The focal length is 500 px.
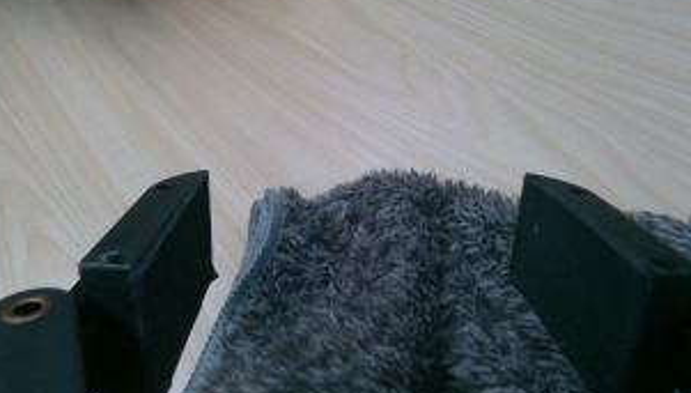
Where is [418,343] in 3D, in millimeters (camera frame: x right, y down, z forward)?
(16, 33, 114)

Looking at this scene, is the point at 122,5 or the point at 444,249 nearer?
the point at 444,249

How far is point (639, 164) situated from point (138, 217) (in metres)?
0.177

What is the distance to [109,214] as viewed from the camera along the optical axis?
0.629 ft

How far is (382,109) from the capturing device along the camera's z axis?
216 mm

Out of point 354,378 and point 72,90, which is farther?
point 72,90

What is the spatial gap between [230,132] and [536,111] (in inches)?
5.07

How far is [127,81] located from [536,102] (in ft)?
0.641

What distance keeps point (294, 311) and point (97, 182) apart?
0.118 metres

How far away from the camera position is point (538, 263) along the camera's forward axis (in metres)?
0.095

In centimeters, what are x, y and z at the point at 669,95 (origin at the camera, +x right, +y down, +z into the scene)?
(13.0, -4.1, 20.6)

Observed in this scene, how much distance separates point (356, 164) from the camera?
198 mm

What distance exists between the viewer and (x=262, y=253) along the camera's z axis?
141mm

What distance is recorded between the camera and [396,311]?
0.386 ft

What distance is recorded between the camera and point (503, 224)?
15.0 centimetres

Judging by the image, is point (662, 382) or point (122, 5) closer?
point (662, 382)

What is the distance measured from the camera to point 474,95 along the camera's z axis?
0.217m
